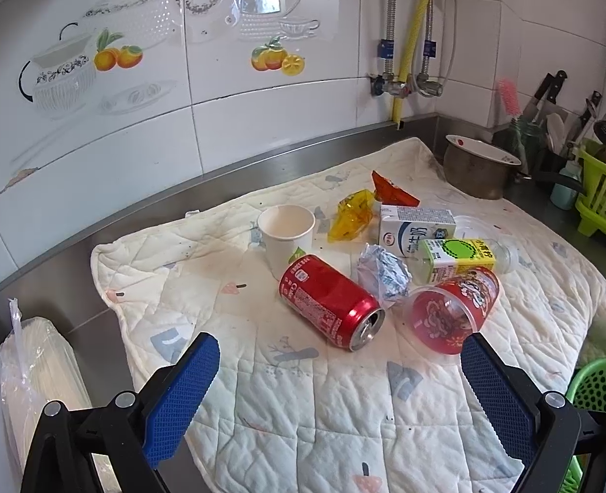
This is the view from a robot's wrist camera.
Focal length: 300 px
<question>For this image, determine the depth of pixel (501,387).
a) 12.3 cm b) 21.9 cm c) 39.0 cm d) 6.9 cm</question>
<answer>d</answer>
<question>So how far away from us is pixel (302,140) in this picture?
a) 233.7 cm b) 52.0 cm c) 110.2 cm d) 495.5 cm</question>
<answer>b</answer>
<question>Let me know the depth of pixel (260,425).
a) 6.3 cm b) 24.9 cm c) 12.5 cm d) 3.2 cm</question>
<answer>b</answer>
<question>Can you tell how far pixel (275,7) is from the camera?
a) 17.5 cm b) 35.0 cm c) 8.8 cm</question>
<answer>b</answer>
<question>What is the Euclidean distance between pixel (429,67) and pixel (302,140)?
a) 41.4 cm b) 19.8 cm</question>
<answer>a</answer>
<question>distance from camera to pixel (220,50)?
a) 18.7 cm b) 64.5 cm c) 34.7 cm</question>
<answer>c</answer>
